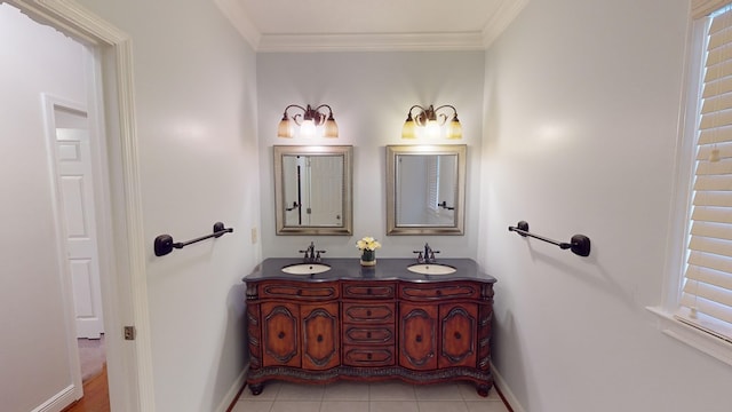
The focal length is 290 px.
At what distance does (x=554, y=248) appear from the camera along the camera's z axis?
1503 mm

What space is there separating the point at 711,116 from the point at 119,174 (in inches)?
76.6

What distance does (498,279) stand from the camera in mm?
2180

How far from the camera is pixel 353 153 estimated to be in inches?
96.2

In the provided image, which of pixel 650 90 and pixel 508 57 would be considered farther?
pixel 508 57

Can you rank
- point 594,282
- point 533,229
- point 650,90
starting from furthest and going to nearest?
point 533,229
point 594,282
point 650,90

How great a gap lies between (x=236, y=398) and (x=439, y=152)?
2.39 meters

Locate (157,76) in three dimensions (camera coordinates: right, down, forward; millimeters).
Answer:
(-923, -574, 1292)

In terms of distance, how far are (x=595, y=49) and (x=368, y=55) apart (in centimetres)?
158

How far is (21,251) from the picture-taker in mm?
1719

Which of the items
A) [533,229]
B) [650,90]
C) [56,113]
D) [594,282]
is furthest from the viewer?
[56,113]

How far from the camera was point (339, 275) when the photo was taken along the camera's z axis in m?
2.11

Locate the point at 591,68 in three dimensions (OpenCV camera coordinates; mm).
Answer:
(965, -589, 1248)

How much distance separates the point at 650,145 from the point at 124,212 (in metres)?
1.92

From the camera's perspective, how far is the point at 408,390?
84.3 inches

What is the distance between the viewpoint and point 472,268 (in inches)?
89.4

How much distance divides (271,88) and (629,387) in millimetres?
2730

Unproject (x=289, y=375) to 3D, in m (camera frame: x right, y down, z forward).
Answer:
(-0.54, 1.20, 2.06)

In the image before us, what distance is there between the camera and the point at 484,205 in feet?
7.89

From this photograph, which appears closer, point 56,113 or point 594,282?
point 594,282

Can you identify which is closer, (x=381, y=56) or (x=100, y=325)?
(x=381, y=56)

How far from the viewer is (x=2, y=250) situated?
1.63 metres

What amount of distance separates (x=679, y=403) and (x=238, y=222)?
7.55ft
